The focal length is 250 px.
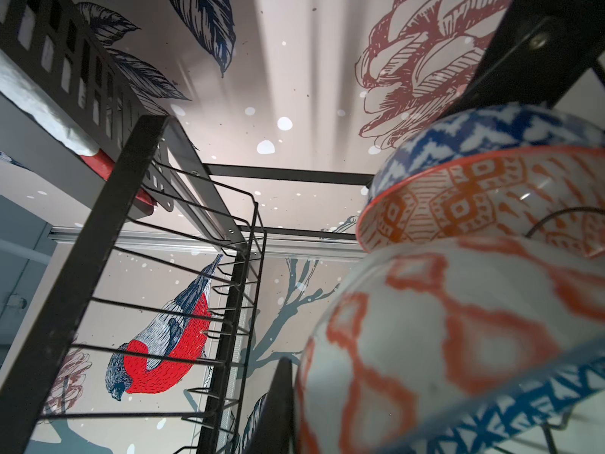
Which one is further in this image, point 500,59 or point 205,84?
point 205,84

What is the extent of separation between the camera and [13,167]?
531 millimetres

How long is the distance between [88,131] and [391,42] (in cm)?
28.2

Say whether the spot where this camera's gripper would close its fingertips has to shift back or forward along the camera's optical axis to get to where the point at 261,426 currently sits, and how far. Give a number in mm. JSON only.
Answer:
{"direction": "back", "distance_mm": 31}

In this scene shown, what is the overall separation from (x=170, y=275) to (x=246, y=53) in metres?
0.622

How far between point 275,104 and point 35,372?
1.082ft

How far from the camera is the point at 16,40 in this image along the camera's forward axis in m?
0.143

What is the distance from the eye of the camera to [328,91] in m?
0.317

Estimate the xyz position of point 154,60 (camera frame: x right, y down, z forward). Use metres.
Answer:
(-0.179, -0.188, 0.304)

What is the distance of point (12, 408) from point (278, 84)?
0.329m

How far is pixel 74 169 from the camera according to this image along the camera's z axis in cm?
20.7

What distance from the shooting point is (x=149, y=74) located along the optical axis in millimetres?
322

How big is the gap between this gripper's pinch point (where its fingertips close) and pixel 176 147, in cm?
14.7

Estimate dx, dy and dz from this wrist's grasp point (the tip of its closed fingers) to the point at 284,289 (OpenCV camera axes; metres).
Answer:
(-0.049, 0.110, 0.601)

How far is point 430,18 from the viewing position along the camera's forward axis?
0.775 feet

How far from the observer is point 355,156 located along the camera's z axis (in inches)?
16.16

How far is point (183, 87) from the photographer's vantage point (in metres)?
0.333

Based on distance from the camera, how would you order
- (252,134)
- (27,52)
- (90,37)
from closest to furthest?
1. (27,52)
2. (90,37)
3. (252,134)

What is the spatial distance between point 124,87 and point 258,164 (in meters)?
0.222

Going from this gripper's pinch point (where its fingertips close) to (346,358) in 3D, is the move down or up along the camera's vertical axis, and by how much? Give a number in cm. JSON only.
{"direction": "up", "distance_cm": 2.1}

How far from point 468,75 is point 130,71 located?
1.322 feet

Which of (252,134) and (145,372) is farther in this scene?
(145,372)

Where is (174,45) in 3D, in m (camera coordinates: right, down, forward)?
(-0.145, -0.194, 0.286)

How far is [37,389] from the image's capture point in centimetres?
8.7

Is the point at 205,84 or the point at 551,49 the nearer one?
the point at 551,49

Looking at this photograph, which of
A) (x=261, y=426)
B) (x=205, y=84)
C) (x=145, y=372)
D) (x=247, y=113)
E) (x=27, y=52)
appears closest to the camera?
(x=261, y=426)

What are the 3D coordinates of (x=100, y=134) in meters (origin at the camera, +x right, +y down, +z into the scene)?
(-0.161, -0.069, 0.201)
